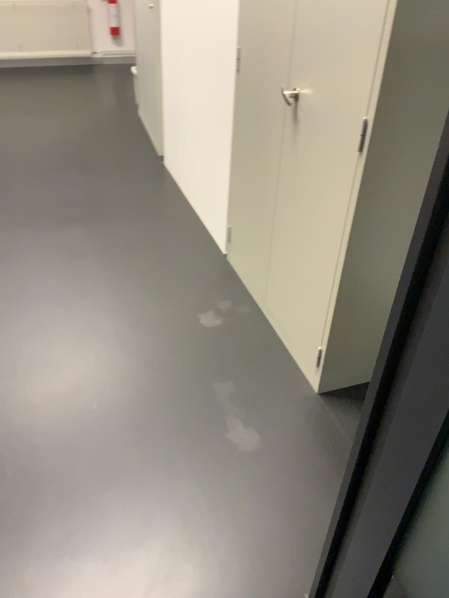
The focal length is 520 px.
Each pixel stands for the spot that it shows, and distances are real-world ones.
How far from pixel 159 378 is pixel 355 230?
2.99 feet

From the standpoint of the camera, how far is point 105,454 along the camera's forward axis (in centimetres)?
167

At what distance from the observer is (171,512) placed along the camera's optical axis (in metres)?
1.52

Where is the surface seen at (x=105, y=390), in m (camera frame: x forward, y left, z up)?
(1.90, 0.43, -0.34)

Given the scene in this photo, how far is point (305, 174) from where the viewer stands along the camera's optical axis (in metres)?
1.69

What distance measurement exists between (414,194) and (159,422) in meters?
1.10

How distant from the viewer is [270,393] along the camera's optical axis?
1.92m

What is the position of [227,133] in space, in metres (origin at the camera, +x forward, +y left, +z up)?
(2.30, -0.01, 0.74)

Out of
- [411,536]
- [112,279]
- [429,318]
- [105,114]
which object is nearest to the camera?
[429,318]

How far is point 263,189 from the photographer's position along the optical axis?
201 centimetres

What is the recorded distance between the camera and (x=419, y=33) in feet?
4.13

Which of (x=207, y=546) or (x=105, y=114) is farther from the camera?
(x=105, y=114)

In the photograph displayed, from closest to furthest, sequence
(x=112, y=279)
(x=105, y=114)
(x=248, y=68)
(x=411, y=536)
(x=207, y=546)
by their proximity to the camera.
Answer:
1. (x=411, y=536)
2. (x=207, y=546)
3. (x=248, y=68)
4. (x=112, y=279)
5. (x=105, y=114)

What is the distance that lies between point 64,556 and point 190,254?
1.61 meters

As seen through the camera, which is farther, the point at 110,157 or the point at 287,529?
the point at 110,157

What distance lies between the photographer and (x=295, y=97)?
1.65 m

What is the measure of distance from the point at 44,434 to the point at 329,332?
1003 mm

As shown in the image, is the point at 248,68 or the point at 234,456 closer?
the point at 234,456

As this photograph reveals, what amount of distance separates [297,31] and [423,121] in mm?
490

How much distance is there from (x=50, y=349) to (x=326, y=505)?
1195mm

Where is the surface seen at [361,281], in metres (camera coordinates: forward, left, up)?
(1.69, -0.44, 0.06)

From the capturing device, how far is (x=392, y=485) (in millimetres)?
816

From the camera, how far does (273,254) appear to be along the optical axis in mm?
2013
